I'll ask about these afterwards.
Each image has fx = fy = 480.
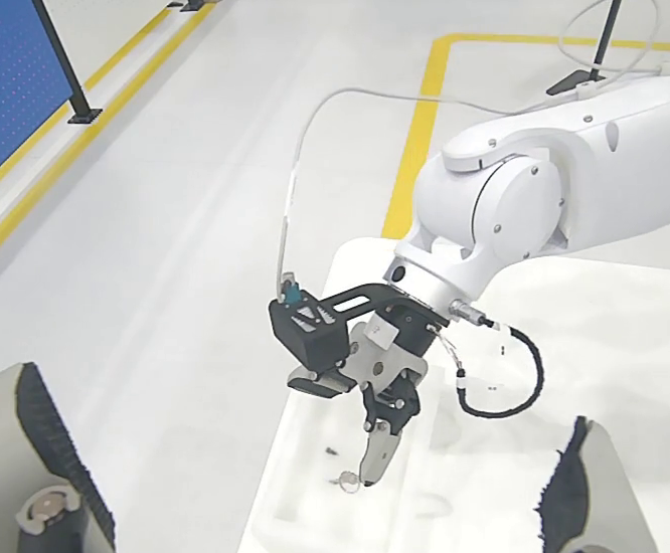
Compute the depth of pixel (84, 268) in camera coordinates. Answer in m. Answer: around 1.79 metres
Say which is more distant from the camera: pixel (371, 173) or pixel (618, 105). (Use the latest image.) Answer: pixel (371, 173)
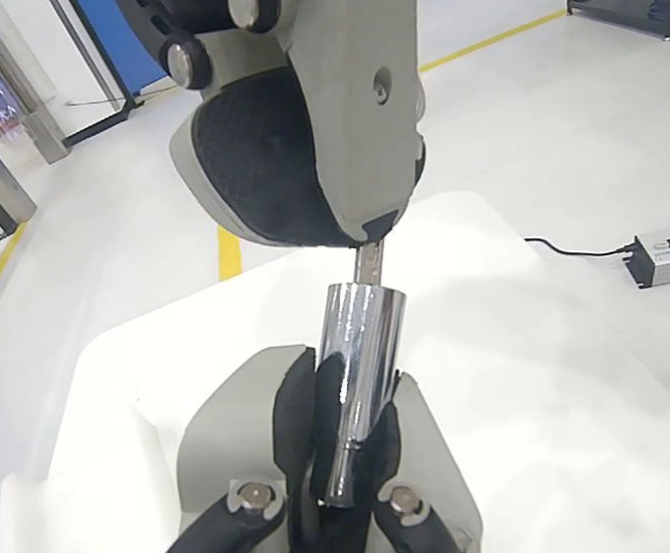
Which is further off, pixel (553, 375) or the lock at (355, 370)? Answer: pixel (553, 375)
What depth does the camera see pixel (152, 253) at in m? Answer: around 2.37 metres
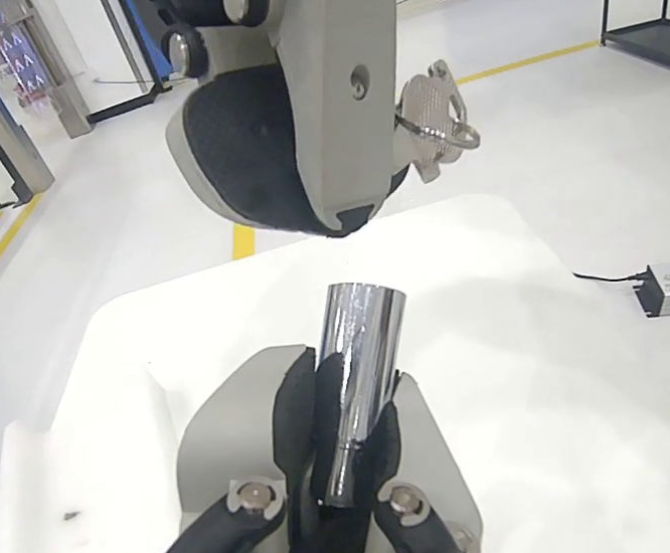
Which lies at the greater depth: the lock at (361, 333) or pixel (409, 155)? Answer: pixel (409, 155)
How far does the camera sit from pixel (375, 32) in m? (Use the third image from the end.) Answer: around 3.06 metres
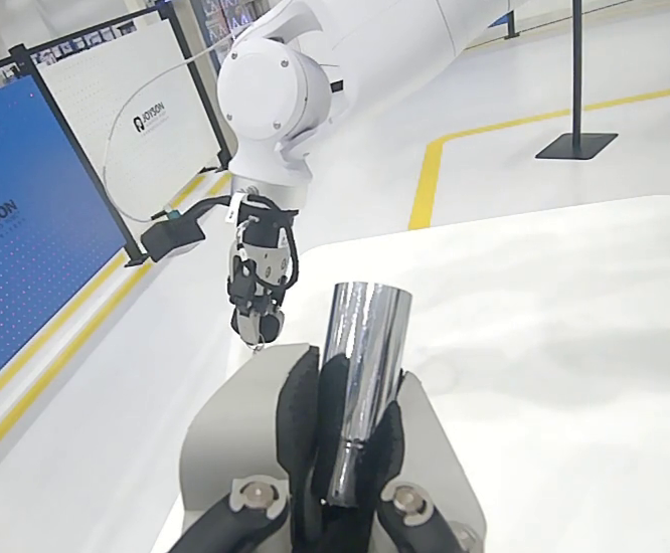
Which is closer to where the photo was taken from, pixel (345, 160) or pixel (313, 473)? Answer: pixel (313, 473)
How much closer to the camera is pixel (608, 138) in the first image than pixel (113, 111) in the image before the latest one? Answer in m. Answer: 4.45 metres
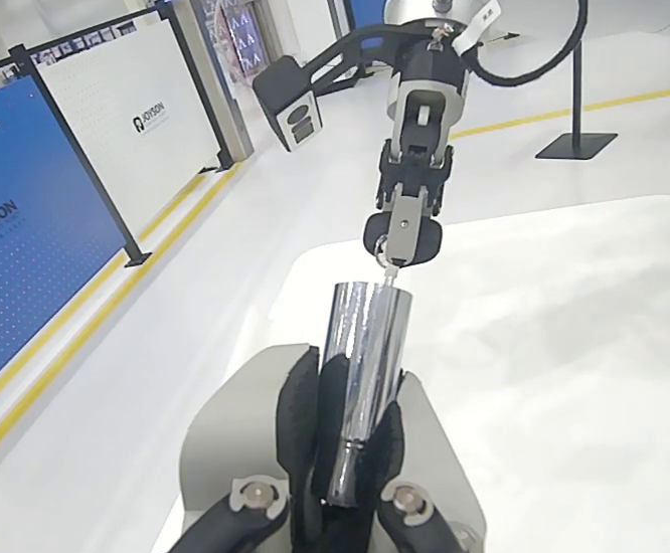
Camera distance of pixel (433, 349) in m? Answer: around 0.59 metres
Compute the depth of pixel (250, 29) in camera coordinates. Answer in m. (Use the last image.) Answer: around 4.92 metres
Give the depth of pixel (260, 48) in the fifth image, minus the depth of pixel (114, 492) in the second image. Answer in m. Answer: 4.55 metres
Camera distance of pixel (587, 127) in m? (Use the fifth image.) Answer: around 2.73 metres
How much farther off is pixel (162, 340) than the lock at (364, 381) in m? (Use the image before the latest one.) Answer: around 1.95 metres
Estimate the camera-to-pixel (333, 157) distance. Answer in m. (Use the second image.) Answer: around 0.11 metres
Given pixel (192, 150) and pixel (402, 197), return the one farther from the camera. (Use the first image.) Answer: pixel (192, 150)
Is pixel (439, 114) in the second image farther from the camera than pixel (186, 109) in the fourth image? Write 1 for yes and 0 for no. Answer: 0
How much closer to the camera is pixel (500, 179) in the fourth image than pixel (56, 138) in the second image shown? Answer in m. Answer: 2.07 metres
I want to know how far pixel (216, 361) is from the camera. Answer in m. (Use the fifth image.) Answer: around 1.80 metres
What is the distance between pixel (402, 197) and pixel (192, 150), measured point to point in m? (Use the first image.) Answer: around 1.02 metres
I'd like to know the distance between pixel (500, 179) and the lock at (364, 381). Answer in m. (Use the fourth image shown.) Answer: around 2.54 metres
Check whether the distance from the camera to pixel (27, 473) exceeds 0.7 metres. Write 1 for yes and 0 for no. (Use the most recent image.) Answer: 1
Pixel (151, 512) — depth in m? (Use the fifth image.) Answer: around 1.23 metres
